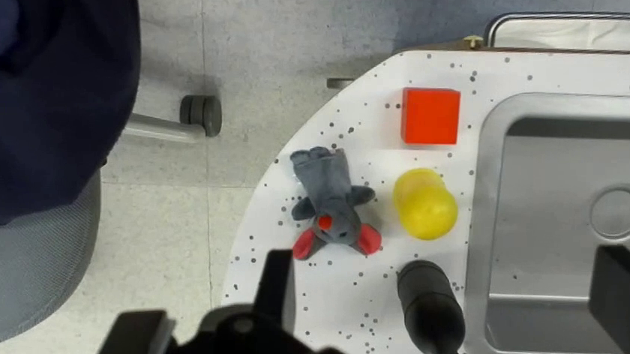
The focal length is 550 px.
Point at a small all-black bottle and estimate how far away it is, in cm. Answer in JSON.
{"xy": [432, 313], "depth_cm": 28.6}
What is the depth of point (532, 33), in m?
0.440
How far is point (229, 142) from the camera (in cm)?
87.9
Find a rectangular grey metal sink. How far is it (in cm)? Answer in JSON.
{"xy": [490, 181], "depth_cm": 33.7}
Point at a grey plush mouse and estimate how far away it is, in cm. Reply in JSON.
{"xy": [332, 198], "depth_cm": 31.5}
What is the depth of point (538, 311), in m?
0.414
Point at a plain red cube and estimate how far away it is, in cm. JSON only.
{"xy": [430, 116], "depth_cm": 30.2}
